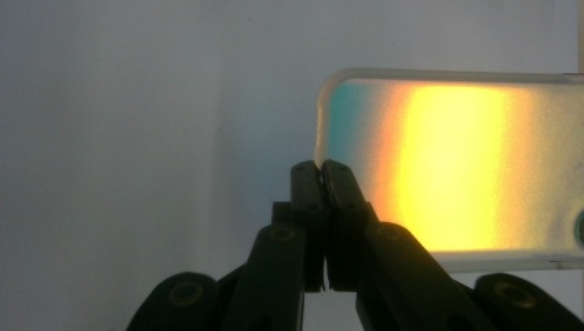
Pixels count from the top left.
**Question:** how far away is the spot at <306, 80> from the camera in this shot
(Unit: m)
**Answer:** About 0.177 m.

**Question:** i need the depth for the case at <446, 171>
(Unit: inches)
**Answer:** About 3.9 in.

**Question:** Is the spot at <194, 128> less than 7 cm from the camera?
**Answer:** No.

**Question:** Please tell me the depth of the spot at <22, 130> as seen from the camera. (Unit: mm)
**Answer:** About 124 mm.

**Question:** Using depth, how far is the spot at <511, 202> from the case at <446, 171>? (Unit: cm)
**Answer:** About 2.7 cm.

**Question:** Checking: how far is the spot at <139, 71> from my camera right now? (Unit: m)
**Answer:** About 0.142 m.

